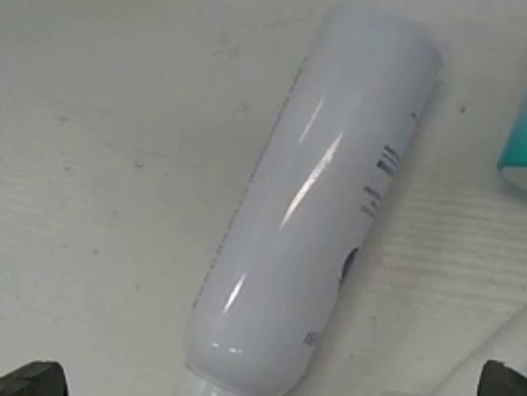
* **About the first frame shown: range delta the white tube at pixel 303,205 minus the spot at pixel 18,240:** -74 mm.
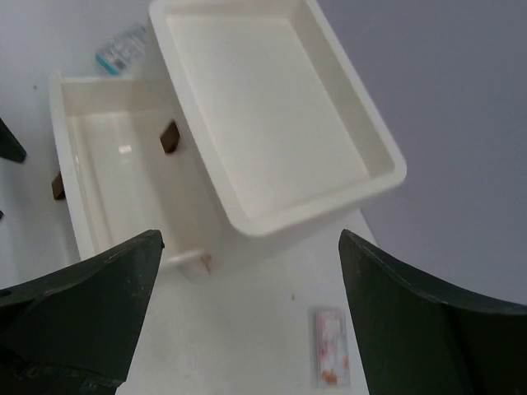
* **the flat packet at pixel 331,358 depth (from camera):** 499 mm.
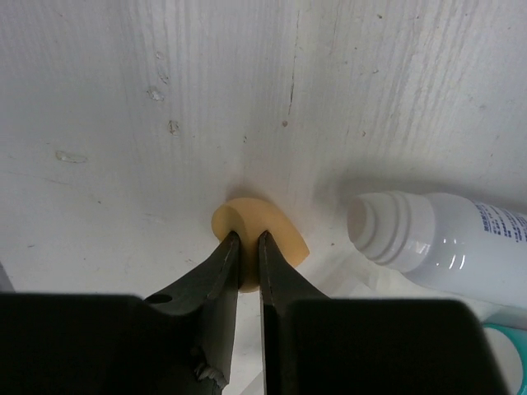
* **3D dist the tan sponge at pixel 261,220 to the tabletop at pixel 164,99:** 65 mm.
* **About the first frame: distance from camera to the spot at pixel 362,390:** 271 mm.
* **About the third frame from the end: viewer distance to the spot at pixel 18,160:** 330 mm.
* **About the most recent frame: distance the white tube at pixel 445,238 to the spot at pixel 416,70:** 67 mm.
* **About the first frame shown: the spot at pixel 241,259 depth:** 252 mm.
